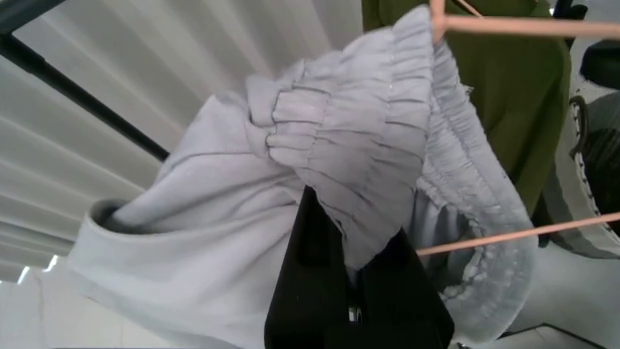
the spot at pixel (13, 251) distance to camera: 61.9 in.
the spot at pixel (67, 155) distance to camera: 50.7 in.
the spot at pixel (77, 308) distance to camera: 62.8 in.
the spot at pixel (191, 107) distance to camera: 50.3 in.
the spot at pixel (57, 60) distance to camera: 38.3 in.
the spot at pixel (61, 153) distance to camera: 50.0 in.
